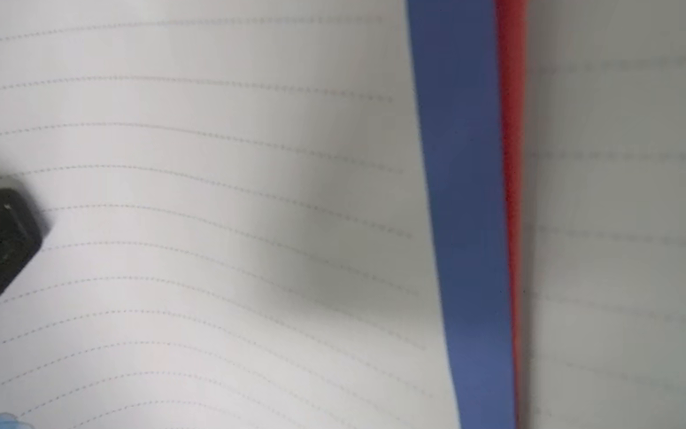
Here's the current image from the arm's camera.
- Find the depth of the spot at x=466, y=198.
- Approximately 8.0 cm.
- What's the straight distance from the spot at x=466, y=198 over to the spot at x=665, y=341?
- Approximately 2.9 cm.
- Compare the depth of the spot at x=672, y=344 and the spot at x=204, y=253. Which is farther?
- The spot at x=204, y=253.
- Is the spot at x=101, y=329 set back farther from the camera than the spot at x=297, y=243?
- Yes.
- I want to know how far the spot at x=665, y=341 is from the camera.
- Approximately 7.3 cm.
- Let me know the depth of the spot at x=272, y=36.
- Approximately 8.6 cm.
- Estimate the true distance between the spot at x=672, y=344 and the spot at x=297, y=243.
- Approximately 5.6 cm.
